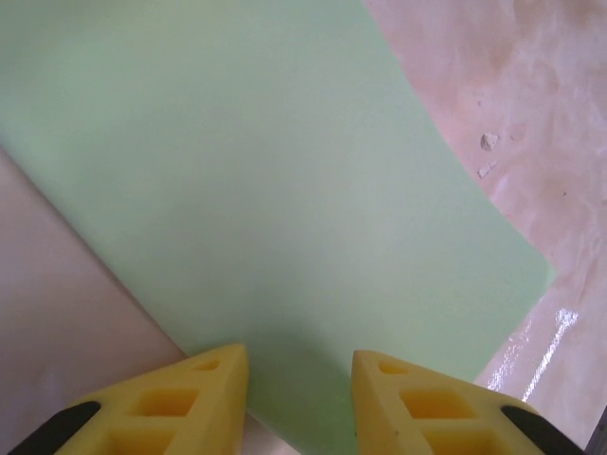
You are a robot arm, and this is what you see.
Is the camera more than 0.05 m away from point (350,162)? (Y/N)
Y.

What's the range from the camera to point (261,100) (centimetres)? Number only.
9.6

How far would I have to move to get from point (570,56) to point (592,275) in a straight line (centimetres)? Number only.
9.7

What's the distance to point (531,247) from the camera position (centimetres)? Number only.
14.8

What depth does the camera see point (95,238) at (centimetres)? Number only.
8.0

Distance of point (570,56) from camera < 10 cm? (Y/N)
N.

